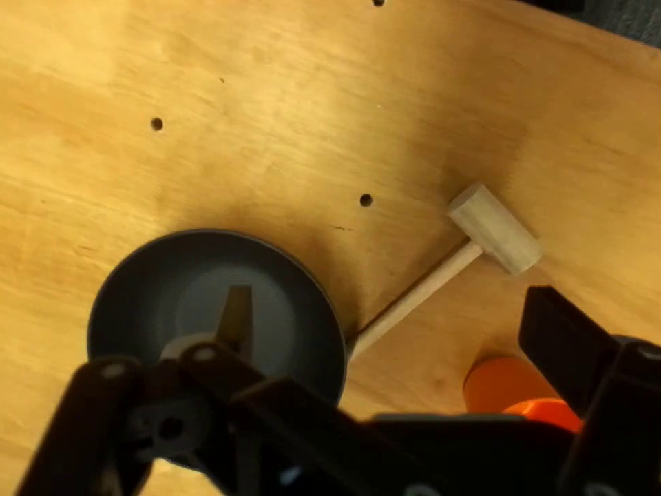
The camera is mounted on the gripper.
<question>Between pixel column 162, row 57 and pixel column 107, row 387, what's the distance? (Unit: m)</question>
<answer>0.308 metres</answer>
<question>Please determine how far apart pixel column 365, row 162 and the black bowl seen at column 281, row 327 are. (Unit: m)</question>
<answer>0.139 metres</answer>
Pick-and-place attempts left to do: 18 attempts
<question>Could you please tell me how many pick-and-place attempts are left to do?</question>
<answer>There are 18 attempts left to do.</answer>
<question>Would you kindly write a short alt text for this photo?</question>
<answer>A dark bowl, a wooden mallet and an orange object sit on a wooden surface beneath a black gripper.</answer>
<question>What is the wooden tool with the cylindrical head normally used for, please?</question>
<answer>Striking or pounding things.</answer>
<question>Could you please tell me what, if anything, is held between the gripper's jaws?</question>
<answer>Nothing; the jaws look open.</answer>
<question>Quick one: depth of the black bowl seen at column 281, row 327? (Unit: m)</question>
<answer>0.386 metres</answer>
